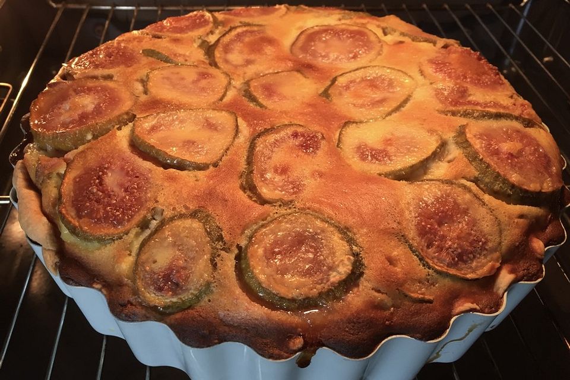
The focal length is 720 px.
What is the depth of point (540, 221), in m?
0.333
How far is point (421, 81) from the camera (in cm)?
38.8
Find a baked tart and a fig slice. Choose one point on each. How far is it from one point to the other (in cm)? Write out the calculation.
Baked tart: at (288, 180), depth: about 33.0 cm
Fig slice: at (300, 261), depth: about 30.0 cm
Offset across the image: about 3.5 cm
Depth offset = 33.0 - 30.0 = 3.0 cm
Straight-line distance = sqrt(offset across the image^2 + depth offset^2) = sqrt(3.5^2 + 3.0^2) = 4.6 cm
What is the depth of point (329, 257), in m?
0.302
